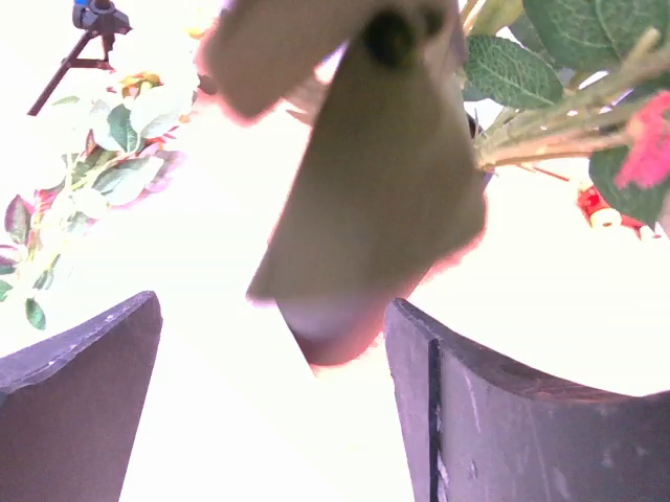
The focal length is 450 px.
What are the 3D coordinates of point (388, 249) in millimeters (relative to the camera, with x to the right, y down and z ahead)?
(26, -1, 228)

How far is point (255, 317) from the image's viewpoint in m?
0.362

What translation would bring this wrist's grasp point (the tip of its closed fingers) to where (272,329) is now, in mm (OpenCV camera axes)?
(-26, 43, 189)

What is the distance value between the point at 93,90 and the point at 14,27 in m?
0.236

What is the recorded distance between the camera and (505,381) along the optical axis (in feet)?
0.258

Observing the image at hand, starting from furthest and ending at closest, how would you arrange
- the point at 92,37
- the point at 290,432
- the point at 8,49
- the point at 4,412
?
the point at 8,49, the point at 92,37, the point at 290,432, the point at 4,412

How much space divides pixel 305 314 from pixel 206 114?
0.923 ft

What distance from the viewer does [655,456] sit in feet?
0.149

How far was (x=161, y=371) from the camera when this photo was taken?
32.5cm

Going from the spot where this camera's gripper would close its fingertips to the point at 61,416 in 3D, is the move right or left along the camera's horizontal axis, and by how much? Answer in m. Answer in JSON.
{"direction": "left", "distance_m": 0.032}

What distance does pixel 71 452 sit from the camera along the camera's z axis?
86 mm

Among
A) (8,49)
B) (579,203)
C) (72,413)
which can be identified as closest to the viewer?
(72,413)

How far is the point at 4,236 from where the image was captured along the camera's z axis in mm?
330

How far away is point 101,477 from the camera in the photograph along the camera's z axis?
0.099m

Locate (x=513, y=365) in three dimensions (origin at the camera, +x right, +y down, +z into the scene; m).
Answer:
(0.034, 0.022, 0.090)

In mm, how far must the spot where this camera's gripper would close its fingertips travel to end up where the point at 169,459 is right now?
211

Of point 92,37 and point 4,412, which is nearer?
point 4,412

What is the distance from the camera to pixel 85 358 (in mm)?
91

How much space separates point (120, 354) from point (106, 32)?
0.423 m

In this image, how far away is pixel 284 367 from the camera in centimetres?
32.4

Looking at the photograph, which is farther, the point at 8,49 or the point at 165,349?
the point at 8,49

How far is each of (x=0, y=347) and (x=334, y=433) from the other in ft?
0.826

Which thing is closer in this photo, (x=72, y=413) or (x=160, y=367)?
(x=72, y=413)

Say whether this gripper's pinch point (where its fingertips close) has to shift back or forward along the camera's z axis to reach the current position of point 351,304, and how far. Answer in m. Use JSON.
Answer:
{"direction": "forward", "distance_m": 0.125}

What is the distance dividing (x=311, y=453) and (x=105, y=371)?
0.237m

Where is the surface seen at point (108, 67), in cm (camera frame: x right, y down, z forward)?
(-23.9, -19.4, 44.8)

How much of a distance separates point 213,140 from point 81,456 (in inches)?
15.81
